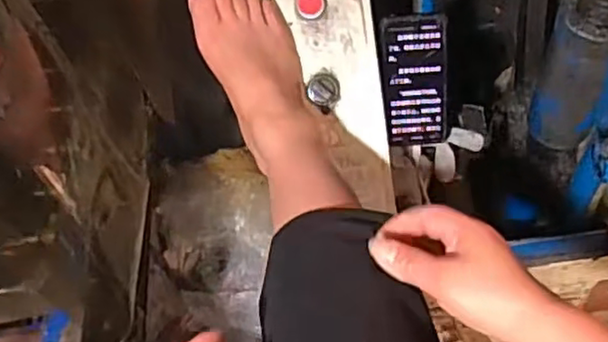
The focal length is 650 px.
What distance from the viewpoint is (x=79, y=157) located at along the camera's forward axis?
0.750m

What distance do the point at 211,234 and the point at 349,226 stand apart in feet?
2.204

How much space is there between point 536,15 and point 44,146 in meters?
0.556

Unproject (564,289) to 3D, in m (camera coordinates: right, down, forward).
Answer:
(0.344, 0.157, 0.823)

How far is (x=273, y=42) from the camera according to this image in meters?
0.674

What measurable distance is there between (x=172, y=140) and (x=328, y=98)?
0.514m

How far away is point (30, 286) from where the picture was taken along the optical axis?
2.237ft

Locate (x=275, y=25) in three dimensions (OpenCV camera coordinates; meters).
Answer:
(-0.026, -0.150, 0.690)

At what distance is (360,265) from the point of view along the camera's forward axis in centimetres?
44.2

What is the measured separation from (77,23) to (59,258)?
250mm

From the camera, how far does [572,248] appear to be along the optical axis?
2.483ft

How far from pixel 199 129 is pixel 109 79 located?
357 millimetres

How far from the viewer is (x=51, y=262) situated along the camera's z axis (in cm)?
68.9

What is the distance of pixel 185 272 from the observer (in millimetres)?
1125

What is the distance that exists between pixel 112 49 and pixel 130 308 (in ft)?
1.022

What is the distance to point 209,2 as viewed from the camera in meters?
0.671

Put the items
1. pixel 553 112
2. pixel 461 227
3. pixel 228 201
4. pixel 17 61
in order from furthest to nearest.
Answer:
pixel 228 201, pixel 553 112, pixel 17 61, pixel 461 227

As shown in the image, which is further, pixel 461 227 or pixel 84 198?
pixel 84 198

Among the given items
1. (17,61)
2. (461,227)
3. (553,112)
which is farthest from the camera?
(553,112)

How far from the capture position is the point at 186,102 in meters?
1.150

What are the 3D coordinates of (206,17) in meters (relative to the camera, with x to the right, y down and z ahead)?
(-0.094, -0.152, 0.671)

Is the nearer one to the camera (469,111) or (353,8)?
(353,8)

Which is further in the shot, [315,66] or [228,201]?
[228,201]
